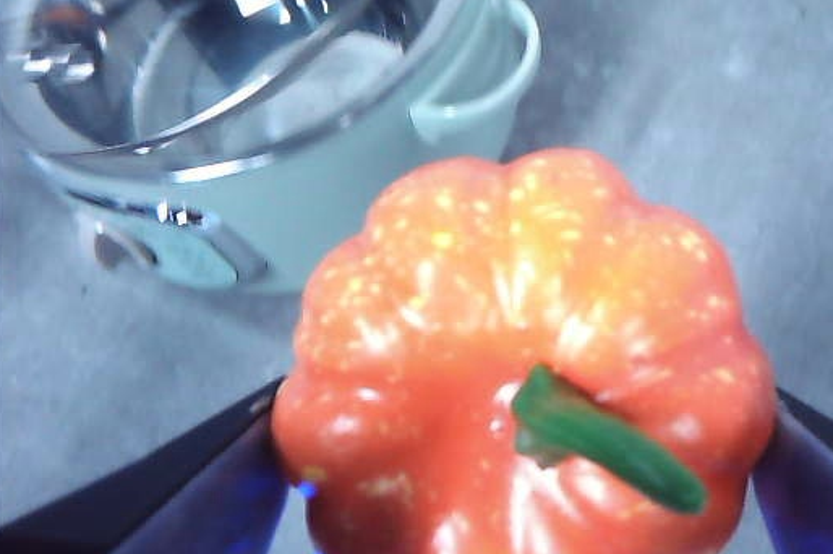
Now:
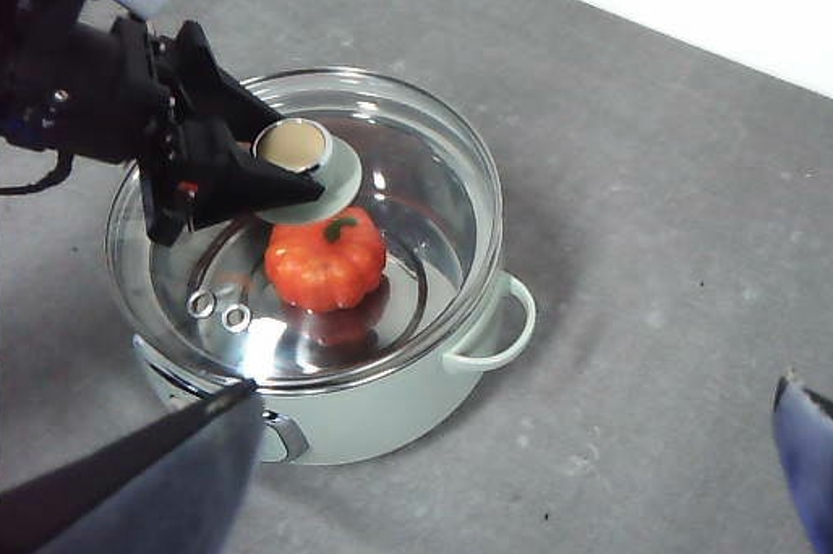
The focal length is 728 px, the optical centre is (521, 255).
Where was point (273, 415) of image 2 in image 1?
[197, 217]
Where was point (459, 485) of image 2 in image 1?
hidden
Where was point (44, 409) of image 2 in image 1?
out of view
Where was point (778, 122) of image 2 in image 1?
out of view
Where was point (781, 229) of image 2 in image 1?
out of view
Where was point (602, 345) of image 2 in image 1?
[664, 110]
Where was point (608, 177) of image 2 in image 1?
out of view
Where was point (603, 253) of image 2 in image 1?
out of view
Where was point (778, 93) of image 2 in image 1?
out of view
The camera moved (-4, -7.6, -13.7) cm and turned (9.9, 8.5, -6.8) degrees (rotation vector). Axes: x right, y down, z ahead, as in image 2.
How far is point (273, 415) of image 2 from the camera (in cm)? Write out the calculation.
In image 1: (197, 217)
Lens distortion: small
Corrected for the turn = (197, 217) rotated by (-9.9, -8.5, 6.8) degrees = (57, 297)
Shift in x = 57 - 273 = -216 px
Pixels from centre = 57 - 521 = -464 px
Depth = (focal length * move right - pixels from centre * move ahead) / shift = (728 * (-4) - (-464) * (-13.7)) / (-216) = (-2912 - 6356.8) / (-216) = -9268.8 / (-216) = 42.9 cm
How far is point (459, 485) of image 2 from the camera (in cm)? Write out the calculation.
In image 1: hidden, so can't triangulate
Estimated depth: about 51.4 cm
